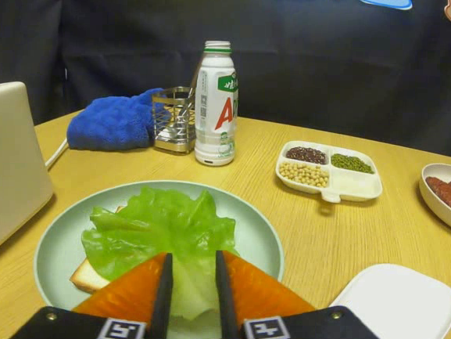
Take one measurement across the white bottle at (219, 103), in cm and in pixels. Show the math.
True size ≈ 6.2 cm
Opposite edges: (194, 103), (236, 103)
Size in the image = 236 - 194 = 42 px
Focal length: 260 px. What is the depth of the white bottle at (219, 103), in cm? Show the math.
Depth = focal length * true size / size in the image = 260 * 6.2 / 42 = 38.4 cm
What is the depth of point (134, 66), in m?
0.808
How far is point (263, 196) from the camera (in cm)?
31.6
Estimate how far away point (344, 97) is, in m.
0.562
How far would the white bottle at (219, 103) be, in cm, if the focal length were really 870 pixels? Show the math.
Depth = focal length * true size / size in the image = 870 * 6.2 / 42 = 128.4 cm
